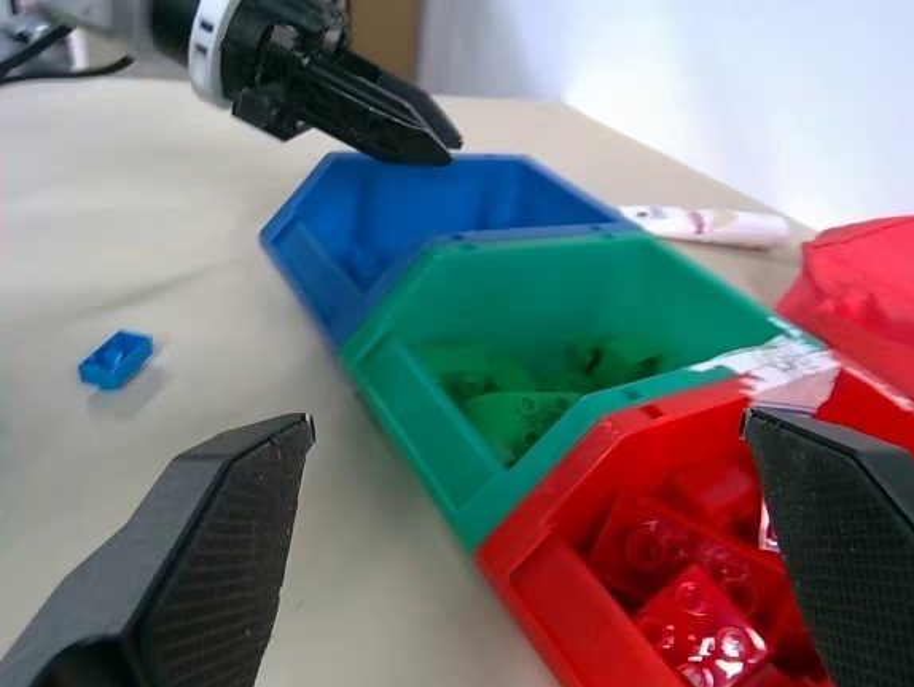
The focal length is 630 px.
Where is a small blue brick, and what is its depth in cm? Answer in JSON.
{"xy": [118, 359], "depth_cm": 27.5}
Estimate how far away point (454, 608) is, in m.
0.219
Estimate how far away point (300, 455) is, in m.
0.095
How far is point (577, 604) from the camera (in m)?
0.191
